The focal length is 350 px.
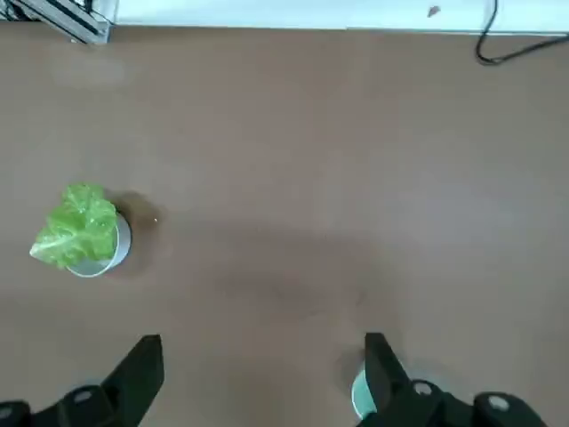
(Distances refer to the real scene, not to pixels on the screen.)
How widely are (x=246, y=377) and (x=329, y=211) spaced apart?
282 mm

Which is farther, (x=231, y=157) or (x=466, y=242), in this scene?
(x=231, y=157)

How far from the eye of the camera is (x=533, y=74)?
1.446 ft

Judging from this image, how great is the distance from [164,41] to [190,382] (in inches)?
22.07

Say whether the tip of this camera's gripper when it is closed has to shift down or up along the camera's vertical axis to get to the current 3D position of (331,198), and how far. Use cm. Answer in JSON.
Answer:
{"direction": "up", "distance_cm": 7.8}

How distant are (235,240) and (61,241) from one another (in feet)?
0.92

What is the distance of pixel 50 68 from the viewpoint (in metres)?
0.63

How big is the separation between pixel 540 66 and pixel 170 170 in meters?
0.54

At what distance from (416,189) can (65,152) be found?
0.60 m

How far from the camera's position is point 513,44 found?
0.45 metres

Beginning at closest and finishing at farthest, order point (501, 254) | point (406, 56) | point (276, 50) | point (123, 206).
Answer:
1. point (501, 254)
2. point (406, 56)
3. point (276, 50)
4. point (123, 206)

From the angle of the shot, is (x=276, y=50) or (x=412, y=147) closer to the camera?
(x=412, y=147)

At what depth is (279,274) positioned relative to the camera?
51.4cm

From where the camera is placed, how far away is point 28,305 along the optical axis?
0.63 meters

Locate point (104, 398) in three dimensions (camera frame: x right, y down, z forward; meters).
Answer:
(-0.055, 0.056, 0.103)

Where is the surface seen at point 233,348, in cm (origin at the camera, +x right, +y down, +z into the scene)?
(-8.0, 20.5, 52.8)

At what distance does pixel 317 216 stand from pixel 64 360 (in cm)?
51.7

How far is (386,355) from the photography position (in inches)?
4.63

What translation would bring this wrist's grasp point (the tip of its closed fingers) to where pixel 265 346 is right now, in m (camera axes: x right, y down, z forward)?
(-0.022, 0.143, 0.360)

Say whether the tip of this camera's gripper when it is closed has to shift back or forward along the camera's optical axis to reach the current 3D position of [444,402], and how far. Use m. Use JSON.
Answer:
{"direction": "back", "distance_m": 0.065}

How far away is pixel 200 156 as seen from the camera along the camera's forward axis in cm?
55.2

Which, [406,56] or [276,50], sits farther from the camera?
[276,50]

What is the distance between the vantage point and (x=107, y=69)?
600mm

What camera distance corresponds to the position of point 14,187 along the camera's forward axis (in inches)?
25.26

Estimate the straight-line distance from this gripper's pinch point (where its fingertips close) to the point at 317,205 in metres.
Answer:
0.36

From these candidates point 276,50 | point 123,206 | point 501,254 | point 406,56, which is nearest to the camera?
point 501,254

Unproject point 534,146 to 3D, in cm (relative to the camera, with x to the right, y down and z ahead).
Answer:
(32.0, -8.8, 43.8)
